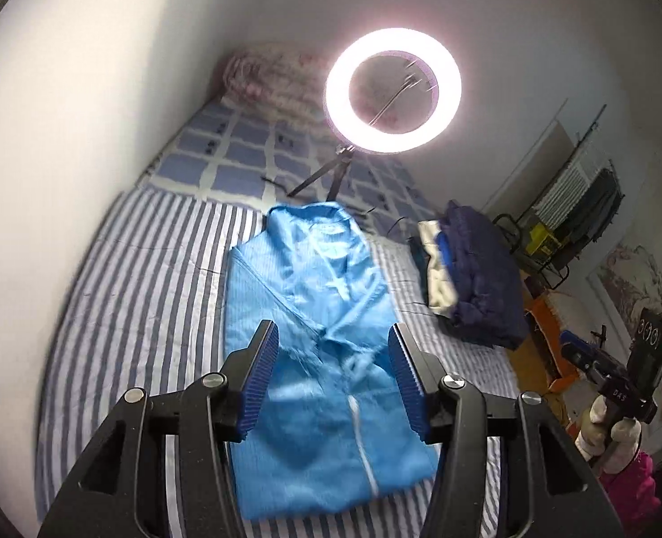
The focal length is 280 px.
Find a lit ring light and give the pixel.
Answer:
[393,90]

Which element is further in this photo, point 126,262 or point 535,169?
point 535,169

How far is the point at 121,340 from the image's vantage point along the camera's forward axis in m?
0.274

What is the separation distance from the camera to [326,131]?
1019 millimetres

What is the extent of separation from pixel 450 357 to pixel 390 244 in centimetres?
33.1

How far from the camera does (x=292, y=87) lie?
0.857 m

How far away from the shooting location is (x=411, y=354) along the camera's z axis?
0.093 m

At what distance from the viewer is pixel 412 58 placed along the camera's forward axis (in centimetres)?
36.1

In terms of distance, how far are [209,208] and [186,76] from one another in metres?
0.376

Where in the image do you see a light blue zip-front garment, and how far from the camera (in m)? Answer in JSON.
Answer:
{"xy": [317, 360], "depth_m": 0.388}

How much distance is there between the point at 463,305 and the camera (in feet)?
1.676

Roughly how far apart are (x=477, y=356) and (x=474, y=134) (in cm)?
165.0

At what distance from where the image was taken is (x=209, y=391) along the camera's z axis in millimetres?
71

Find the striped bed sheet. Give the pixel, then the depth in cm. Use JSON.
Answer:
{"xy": [151, 289], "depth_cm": 34.2}

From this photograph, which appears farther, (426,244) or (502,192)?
(502,192)

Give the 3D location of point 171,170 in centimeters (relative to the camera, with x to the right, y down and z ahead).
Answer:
(-36.9, -22.5, 53.1)

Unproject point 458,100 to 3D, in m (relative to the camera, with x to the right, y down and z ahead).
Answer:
(0.247, -0.325, 0.422)

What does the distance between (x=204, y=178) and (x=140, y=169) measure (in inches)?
6.16

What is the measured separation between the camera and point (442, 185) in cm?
190.8

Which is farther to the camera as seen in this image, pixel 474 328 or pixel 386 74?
pixel 474 328
